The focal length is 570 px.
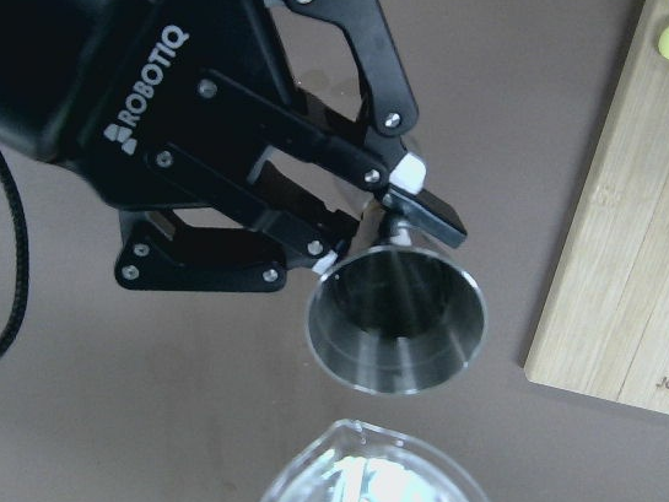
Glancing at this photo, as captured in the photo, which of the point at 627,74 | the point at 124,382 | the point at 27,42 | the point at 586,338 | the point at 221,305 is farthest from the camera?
the point at 124,382

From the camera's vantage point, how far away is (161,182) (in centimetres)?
17.0

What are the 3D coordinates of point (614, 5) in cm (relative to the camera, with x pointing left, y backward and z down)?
(-17.4, -35.6, -15.3)

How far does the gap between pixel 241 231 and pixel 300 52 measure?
22.3 centimetres

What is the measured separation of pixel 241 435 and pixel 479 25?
37.0cm

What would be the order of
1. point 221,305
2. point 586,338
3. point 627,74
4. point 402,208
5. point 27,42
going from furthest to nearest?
point 221,305
point 586,338
point 627,74
point 402,208
point 27,42

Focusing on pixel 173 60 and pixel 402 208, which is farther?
pixel 402 208

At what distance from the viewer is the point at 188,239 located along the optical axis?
199mm

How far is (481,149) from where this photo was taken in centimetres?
39.1

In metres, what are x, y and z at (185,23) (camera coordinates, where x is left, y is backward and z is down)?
(0.039, -0.147, -0.060)

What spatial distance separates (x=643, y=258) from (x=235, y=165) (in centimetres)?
32.0

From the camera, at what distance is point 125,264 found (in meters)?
0.19

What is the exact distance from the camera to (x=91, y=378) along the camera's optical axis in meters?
0.49

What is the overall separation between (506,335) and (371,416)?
4.98 inches

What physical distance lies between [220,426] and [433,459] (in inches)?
7.09

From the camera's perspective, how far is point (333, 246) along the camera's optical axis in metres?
0.19

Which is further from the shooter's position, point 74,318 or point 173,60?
point 74,318

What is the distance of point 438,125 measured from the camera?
0.39 meters

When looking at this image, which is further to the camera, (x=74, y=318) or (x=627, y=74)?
(x=74, y=318)

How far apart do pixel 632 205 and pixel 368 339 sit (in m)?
0.28

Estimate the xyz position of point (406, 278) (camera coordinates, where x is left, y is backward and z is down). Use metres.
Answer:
(-0.021, -0.167, 0.008)

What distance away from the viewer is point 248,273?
0.19 metres

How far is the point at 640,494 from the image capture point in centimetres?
45.6
